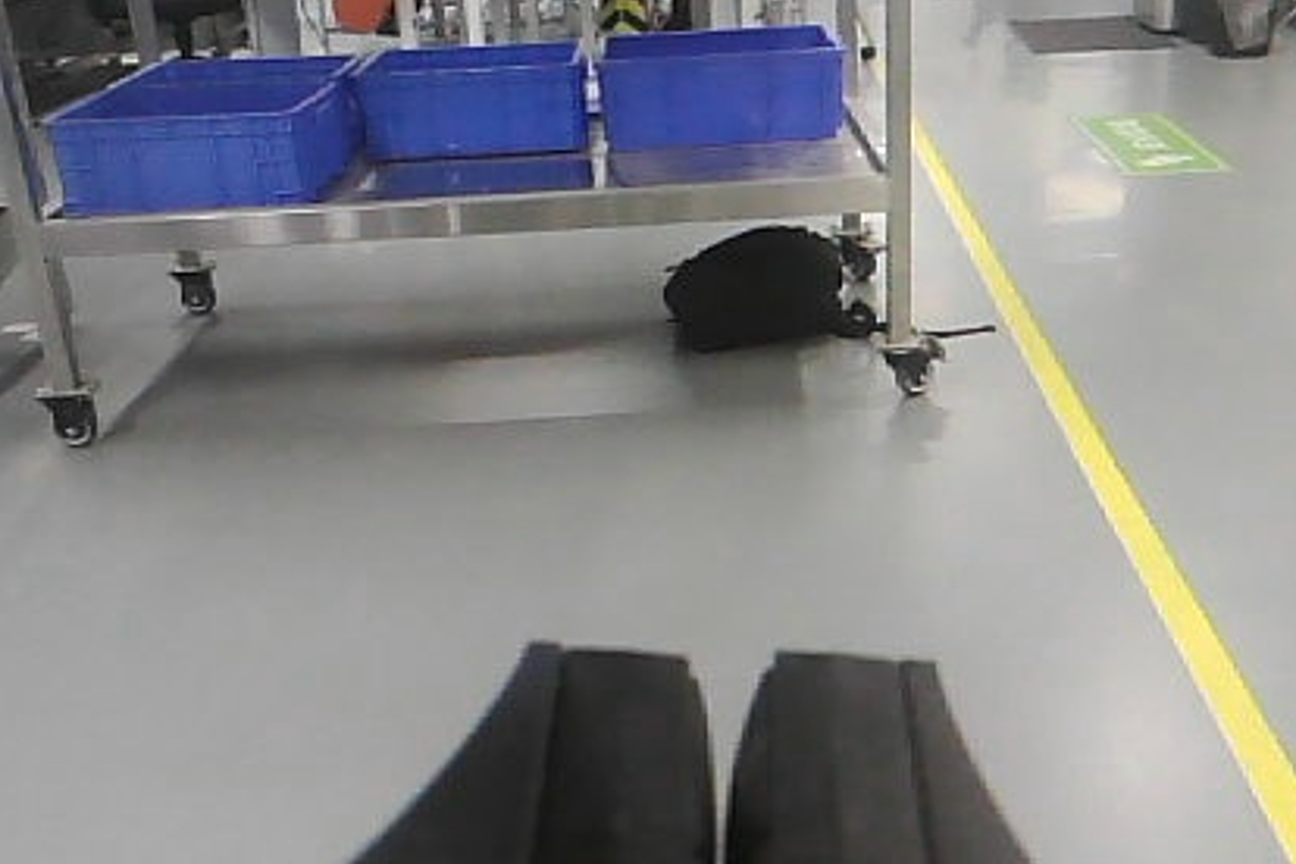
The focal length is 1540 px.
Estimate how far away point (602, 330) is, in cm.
300.1
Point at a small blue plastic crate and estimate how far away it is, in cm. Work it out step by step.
Position in the image: (192, 136)
Edge pixels: (55, 142), (358, 126)
Apparent span = sqrt((358 - 55)**2 + (142 - 126)**2) = 303 px
True span ~ 51.1 cm
Depth = focal length * true span / apparent span = 1540 * 51.1 / 303 = 259.7 cm
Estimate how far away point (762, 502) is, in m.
2.27
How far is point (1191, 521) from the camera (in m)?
2.17
